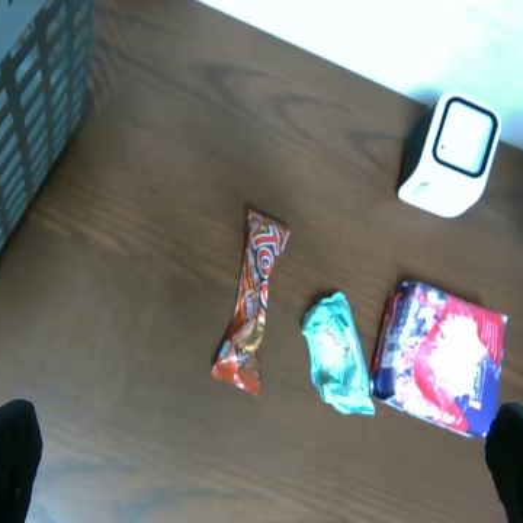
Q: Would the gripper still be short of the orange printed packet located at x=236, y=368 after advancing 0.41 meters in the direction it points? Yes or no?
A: no
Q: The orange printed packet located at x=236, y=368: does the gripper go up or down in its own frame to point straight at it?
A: down
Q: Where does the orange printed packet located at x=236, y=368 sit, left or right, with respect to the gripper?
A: left
